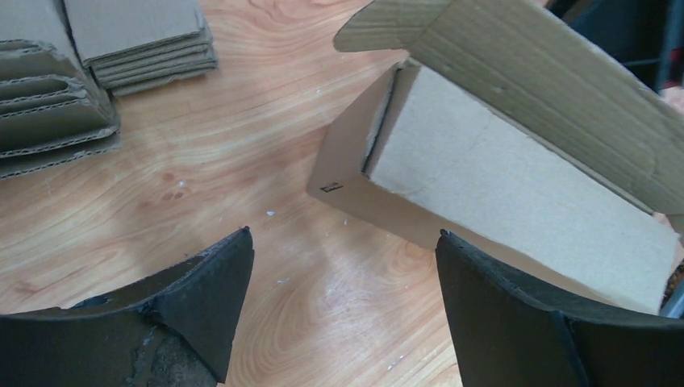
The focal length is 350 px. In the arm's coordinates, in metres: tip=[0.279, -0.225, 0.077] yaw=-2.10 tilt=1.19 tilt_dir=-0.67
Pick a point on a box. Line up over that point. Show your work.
Box: pixel (500, 178)
Going straight down, the gripper lands at: (306, 253)
Gap right in the image ~ 0.058 m
Gap up in the image ~ 0.025 m
Image right, in the arm's axes = (cos(yaw), sin(yaw)) = (cos(-2.10), sin(-2.10)) = (-0.505, -0.863)
Image up, in the arm's axes = (-sin(yaw), cos(yaw)) = (0.863, -0.505)
Move = gap right * image right + gap up * image up = 0.058 * (-0.505, -0.863) + 0.025 * (0.863, -0.505) = (-0.008, -0.063) m
New position = tip + move = (0.279, -0.225) + (-0.008, -0.063) = (0.271, -0.288) m
Length of the move = sqrt((-0.008)**2 + (-0.063)**2) = 0.064 m
Lined up to begin with (within 0.02 m)? 0.064 >= 0.02, so no
